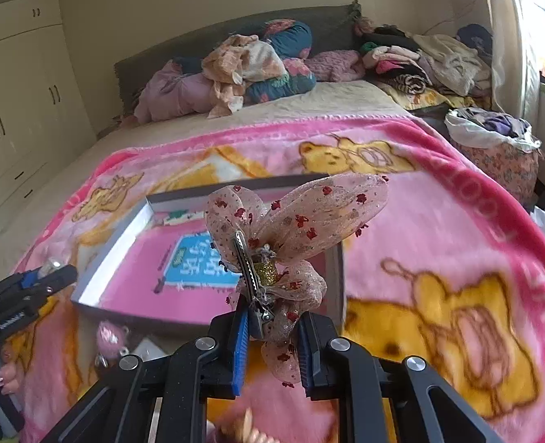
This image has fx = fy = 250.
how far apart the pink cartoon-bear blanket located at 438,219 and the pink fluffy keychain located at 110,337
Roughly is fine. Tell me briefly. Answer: Just about 39 cm.
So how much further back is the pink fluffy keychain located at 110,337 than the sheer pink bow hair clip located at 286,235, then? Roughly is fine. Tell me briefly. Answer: Something like 7 cm.
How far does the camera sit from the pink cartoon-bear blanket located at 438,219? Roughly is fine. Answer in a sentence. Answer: The pink cartoon-bear blanket located at 438,219 sits about 27 cm away.
